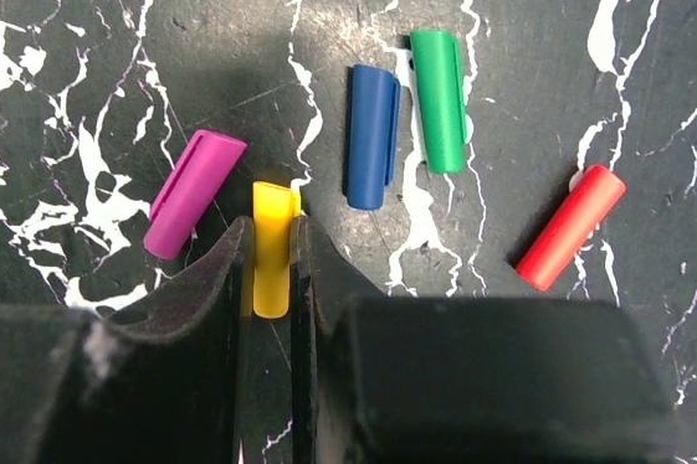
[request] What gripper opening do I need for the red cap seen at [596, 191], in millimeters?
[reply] Around 11mm
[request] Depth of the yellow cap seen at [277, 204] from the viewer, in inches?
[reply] Around 5.6in
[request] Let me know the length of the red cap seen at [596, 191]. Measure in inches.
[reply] Around 1.6in
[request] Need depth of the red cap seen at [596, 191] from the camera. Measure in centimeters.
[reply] Around 14.6cm
